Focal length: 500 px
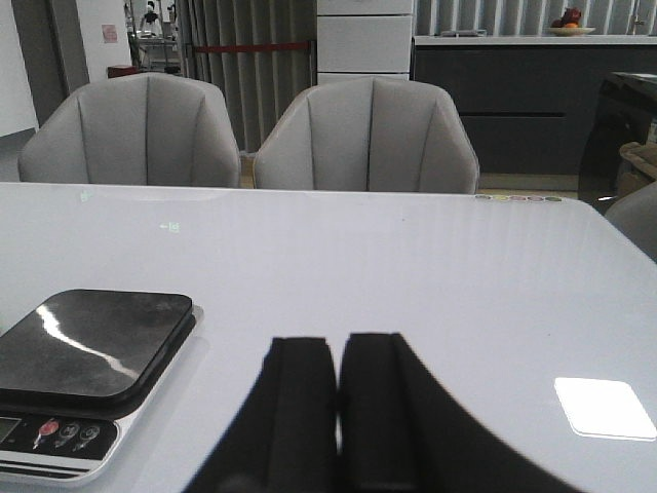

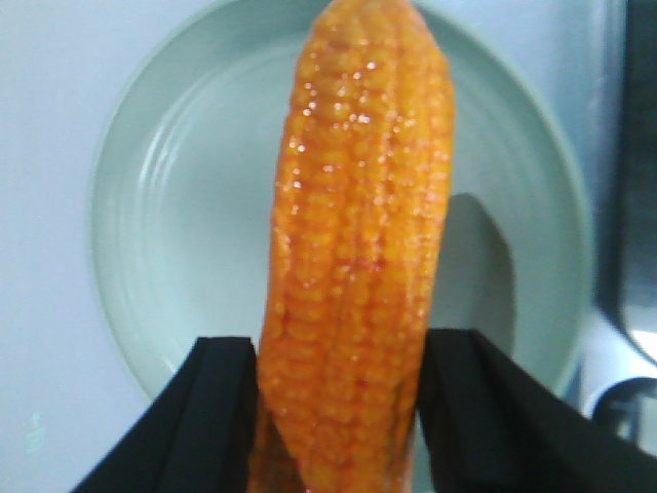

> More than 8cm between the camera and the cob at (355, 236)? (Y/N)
Y
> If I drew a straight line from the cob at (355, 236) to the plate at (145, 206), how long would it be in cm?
15.6
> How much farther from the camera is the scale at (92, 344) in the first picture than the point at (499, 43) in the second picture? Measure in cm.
20.6
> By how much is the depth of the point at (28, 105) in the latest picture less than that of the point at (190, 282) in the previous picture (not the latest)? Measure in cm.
30.7
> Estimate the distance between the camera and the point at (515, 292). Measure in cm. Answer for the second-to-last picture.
55.0
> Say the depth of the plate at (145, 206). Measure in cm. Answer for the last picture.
22.9
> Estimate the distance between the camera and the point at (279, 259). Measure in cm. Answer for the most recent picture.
10.3
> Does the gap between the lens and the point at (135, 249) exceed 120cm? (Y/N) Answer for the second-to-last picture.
N
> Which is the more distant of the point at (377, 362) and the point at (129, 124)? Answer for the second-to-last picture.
point at (129, 124)
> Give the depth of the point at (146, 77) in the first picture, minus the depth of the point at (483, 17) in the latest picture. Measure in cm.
102.7
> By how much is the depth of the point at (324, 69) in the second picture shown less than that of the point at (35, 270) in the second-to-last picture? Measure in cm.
50.9
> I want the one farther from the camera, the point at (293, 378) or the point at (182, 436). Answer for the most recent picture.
point at (293, 378)
